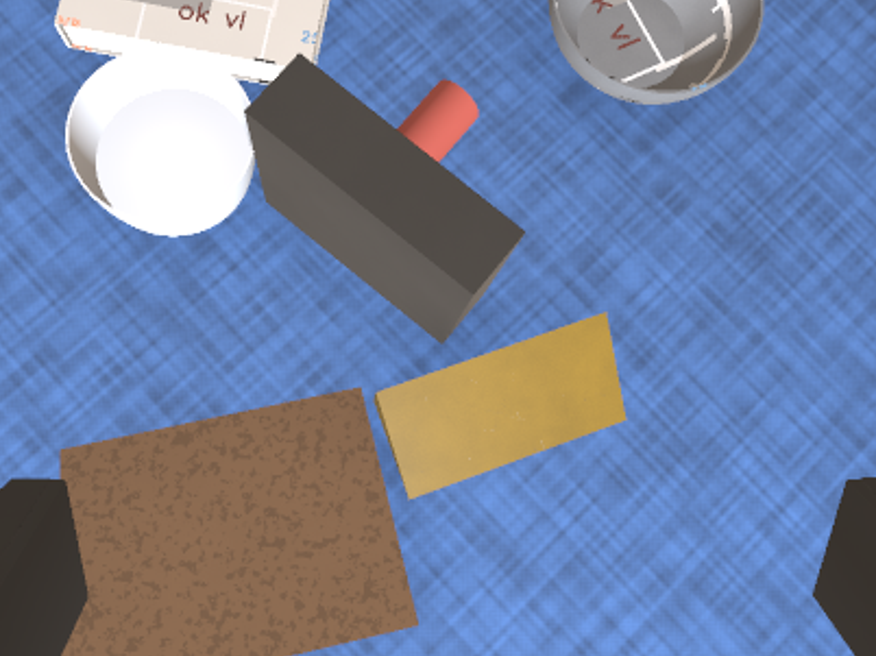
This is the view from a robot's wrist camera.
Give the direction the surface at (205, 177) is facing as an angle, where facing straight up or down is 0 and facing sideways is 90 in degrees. ~0°
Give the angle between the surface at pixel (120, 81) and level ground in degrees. ~82°
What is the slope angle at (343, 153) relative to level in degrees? ~0°
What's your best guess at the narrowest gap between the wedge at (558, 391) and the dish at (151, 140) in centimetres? ~11.0 centimeters
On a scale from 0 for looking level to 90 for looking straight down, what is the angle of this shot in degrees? ~76°
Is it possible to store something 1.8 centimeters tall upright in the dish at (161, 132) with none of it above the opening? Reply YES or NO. YES
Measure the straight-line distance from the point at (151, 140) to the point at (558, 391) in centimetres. ~23.1 centimeters
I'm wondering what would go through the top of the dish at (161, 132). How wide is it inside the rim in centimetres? ~8.3 centimeters
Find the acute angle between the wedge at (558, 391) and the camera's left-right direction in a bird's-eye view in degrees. ~21°
